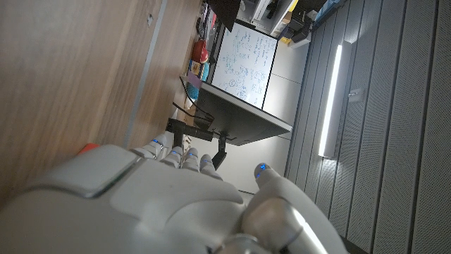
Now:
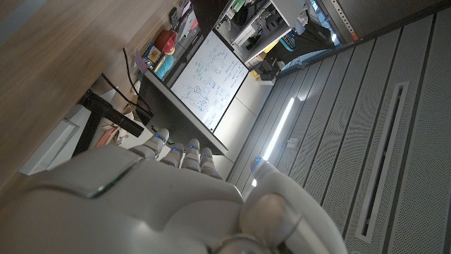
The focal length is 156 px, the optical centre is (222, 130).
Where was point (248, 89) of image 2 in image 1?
[282, 59]
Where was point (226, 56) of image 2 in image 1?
[249, 37]
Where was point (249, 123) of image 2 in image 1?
[294, 94]
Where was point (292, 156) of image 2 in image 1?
[359, 110]
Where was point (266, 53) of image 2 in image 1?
[291, 12]
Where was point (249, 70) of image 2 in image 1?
[277, 39]
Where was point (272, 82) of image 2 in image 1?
[308, 39]
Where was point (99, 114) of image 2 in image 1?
[180, 133]
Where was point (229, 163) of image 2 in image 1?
[285, 141]
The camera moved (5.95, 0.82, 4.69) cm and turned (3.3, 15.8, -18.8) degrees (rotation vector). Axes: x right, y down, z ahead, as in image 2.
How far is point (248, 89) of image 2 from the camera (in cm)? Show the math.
Same point in image 1: (282, 59)
Lens distortion: small, but non-square pixels can throw off triangulation
Estimated depth ≈ 263.6 cm
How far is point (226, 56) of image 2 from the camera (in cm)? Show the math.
Same point in image 1: (249, 37)
Lens distortion: small, but non-square pixels can throw off triangulation
Estimated depth ≈ 217.6 cm
